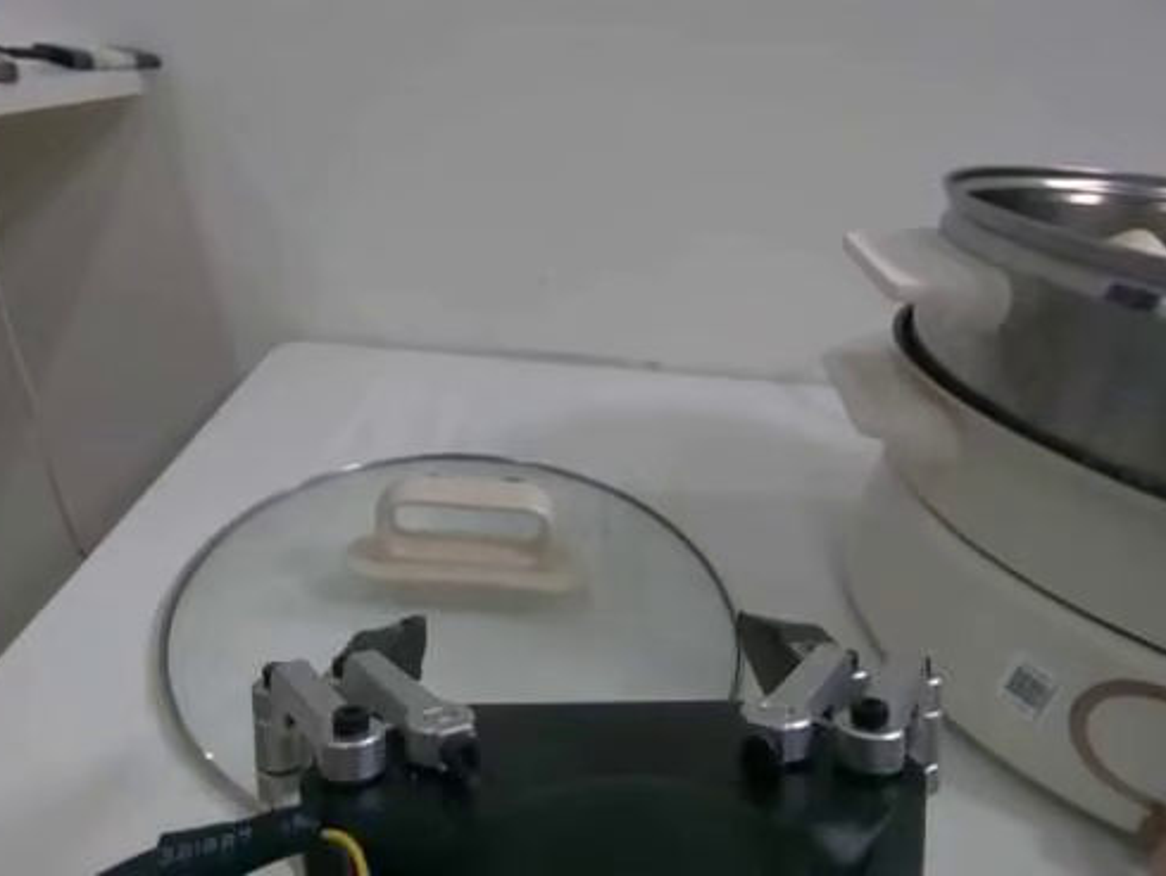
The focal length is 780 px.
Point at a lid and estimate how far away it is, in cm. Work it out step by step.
Pixel: (567, 591)
Edges: (158, 668), (696, 547)
Apparent size = sqrt((696 - 158)^2 + (668 - 547)^2) = 551 px
Actual size ≈ 28.5 cm
Distance = focal length * actual size / apparent size = 780 * 28.5 / 551 = 40.3 cm
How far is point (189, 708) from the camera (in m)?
0.328
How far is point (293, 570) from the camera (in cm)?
41.3
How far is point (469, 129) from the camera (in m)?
0.615
